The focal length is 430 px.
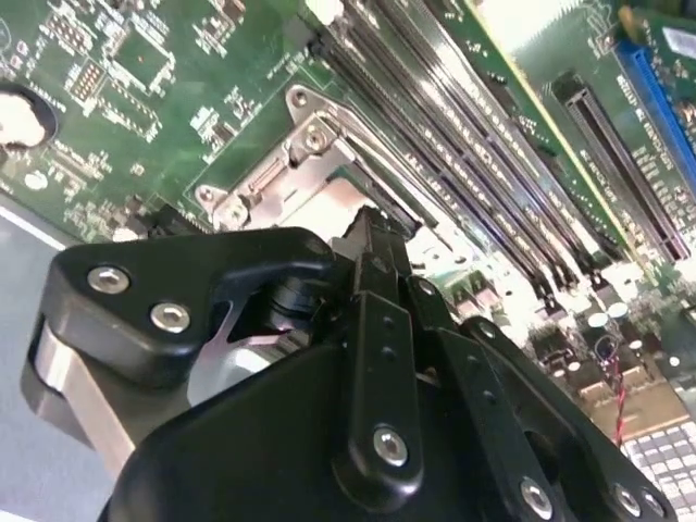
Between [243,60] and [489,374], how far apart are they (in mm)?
122

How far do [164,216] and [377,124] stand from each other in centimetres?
9.2

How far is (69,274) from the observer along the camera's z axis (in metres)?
0.067

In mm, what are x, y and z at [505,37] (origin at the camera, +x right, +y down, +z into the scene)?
(50, -69, 134)

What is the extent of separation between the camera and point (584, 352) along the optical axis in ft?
0.708

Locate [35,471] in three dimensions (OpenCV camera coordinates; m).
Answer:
(-0.100, 0.068, 0.137)

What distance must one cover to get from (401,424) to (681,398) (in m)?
0.198

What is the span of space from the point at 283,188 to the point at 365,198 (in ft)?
0.103

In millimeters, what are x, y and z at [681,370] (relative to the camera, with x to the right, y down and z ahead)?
(157, 52, 199)

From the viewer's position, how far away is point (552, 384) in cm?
10.4

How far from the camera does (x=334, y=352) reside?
0.085m

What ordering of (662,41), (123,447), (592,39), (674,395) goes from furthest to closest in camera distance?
(674,395) > (592,39) > (662,41) > (123,447)

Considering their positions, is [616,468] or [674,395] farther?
[674,395]

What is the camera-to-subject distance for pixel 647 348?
0.677 ft

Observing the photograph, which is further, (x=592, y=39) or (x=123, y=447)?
(x=592, y=39)

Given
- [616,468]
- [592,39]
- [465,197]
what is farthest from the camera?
[465,197]

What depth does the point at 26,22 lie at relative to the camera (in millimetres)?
138

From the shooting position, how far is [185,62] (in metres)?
0.143

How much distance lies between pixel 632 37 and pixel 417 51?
6.3cm

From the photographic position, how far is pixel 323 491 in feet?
0.194

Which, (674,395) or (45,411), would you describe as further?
(674,395)

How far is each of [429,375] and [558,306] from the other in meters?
0.109

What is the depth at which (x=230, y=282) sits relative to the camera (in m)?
0.088
